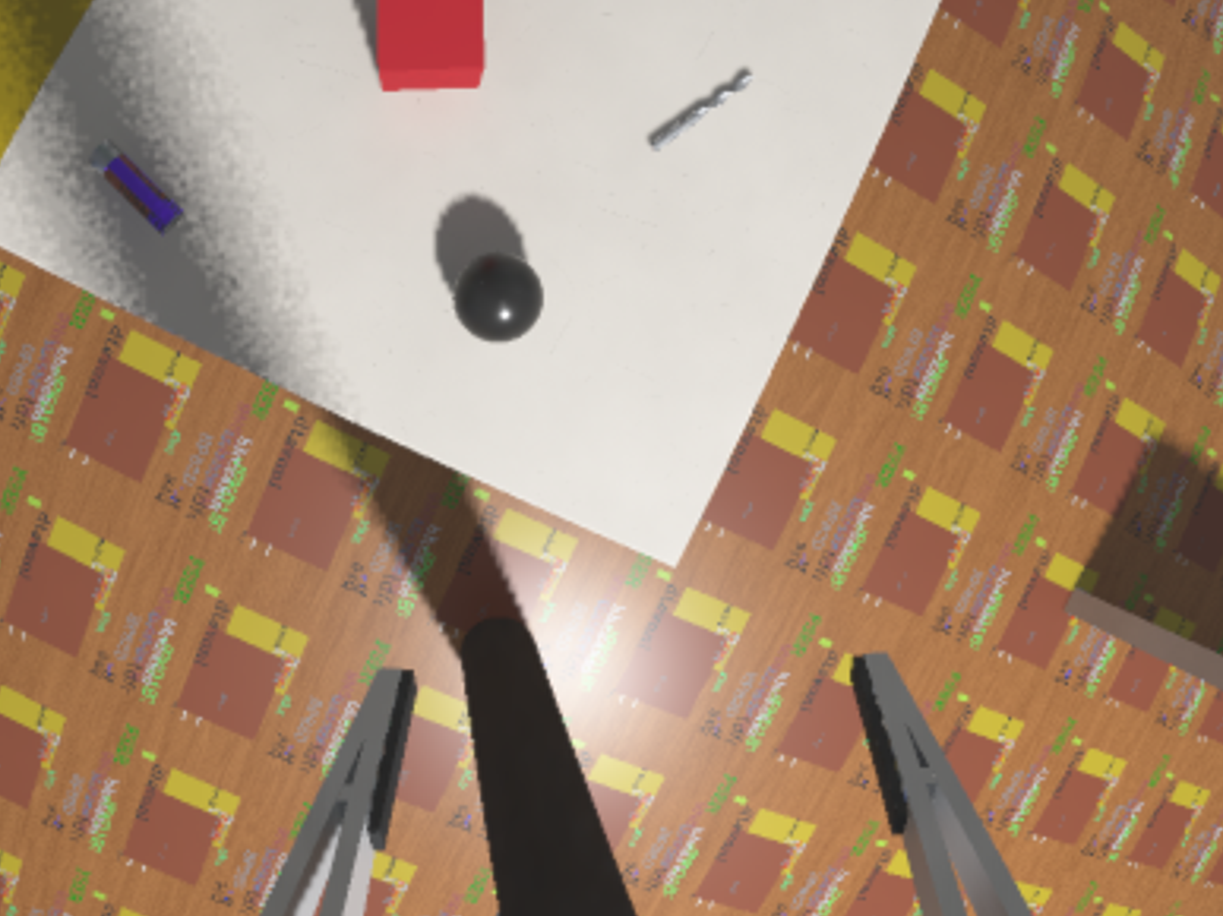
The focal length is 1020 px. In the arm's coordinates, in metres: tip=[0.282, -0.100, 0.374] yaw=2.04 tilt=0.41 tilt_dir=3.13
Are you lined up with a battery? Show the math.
Battery: pixel (134, 187)
Spot straight below the gripper: (488, 418)
Error right in the picture: about -0.157 m
Error up in the picture: about 0.111 m
Picture right, in the arm's axes = (cos(yaw), sin(yaw)) = (cos(2.04), sin(2.04)) = (-0.452, 0.892)
Picture up, in the arm's axes = (-sin(yaw), cos(yaw)) = (-0.892, -0.452)
Move = error right * picture right + error up * picture up = -0.157 * (-0.452, 0.892) + 0.111 * (-0.892, -0.452) = (-0.028, -0.190) m
New position = tip + move = (0.282, -0.100) + (-0.028, -0.190) = (0.254, -0.290) m
Length of the move = sqrt((-0.028)^2 + (-0.190)^2) = 0.192 m
Lined up (within 0.02 m)? 0.192 >= 0.02, so no
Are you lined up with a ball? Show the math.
Ball: pixel (497, 298)
Spot straight below the gripper: (488, 418)
Error right in the picture: about 0.003 m
Error up in the picture: about 0.055 m
Picture right, in the arm's axes = (cos(yaw), sin(yaw)) = (cos(2.04), sin(2.04)) = (-0.452, 0.892)
Picture up, in the arm's axes = (-sin(yaw), cos(yaw)) = (-0.892, -0.452)
Move = error right * picture right + error up * picture up = 0.003 * (-0.452, 0.892) + 0.055 * (-0.892, -0.452) = (-0.050, -0.022) m
New position = tip + move = (0.282, -0.100) + (-0.050, -0.022) = (0.232, -0.122) m
Length of the move = sqrt((-0.050)^2 + (-0.022)^2) = 0.055 m
Lined up (within 0.02 m)? 0.055 >= 0.02, so no
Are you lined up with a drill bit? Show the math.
Drill bit: pixel (696, 115)
Spot straight below the gripper: (488, 418)
Error right in the picture: about 0.101 m
Error up in the picture: about 0.137 m
Picture right, in the arm's axes = (cos(yaw), sin(yaw)) = (cos(2.04), sin(2.04)) = (-0.452, 0.892)
Picture up, in the arm's axes = (-sin(yaw), cos(yaw)) = (-0.892, -0.452)
Move = error right * picture right + error up * picture up = 0.101 * (-0.452, 0.892) + 0.137 * (-0.892, -0.452) = (-0.168, 0.028) m
New position = tip + move = (0.282, -0.100) + (-0.168, 0.028) = (0.114, -0.072) m
Length of the move = sqrt((-0.168)^2 + 0.028^2) = 0.170 m
Lined up (within 0.02 m)? 0.170 >= 0.02, so no
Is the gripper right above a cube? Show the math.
Cube: pixel (431, 30)
Spot straight below the gripper: (488, 418)
Error right in the picture: about -0.022 m
Error up in the picture: about 0.168 m
Picture right, in the arm's axes = (cos(yaw), sin(yaw)) = (cos(2.04), sin(2.04)) = (-0.452, 0.892)
Picture up, in the arm's axes = (-sin(yaw), cos(yaw)) = (-0.892, -0.452)
Move = error right * picture right + error up * picture up = -0.022 * (-0.452, 0.892) + 0.168 * (-0.892, -0.452) = (-0.140, -0.096) m
New position = tip + move = (0.282, -0.100) + (-0.140, -0.096) = (0.142, -0.196) m
Length of the move = sqrt((-0.140)^2 + (-0.096)^2) = 0.170 m
Lined up (within 0.02 m)? 0.170 >= 0.02, so no
